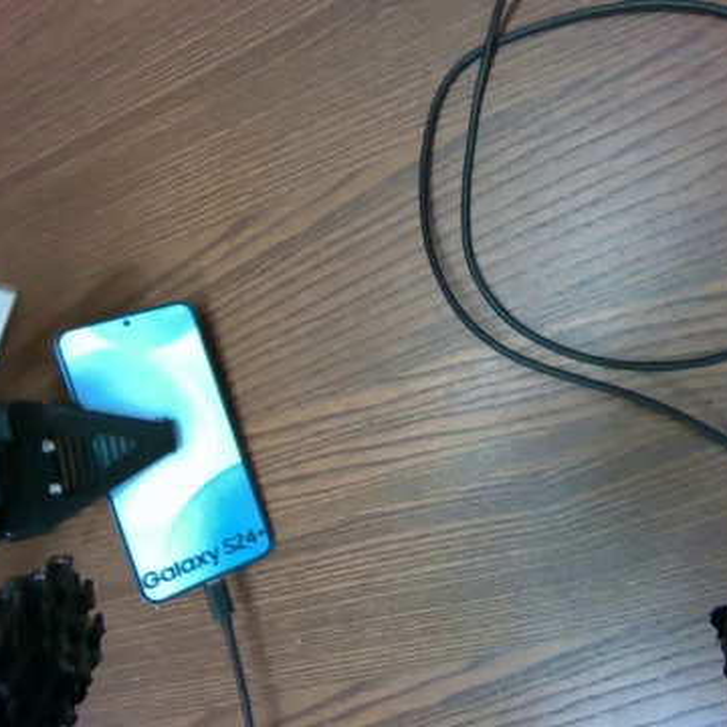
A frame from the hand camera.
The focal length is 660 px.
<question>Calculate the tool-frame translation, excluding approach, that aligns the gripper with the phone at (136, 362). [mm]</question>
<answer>Left: 167 mm and down: 85 mm.</answer>
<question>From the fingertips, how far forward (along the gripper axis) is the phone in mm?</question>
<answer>268 mm.</answer>
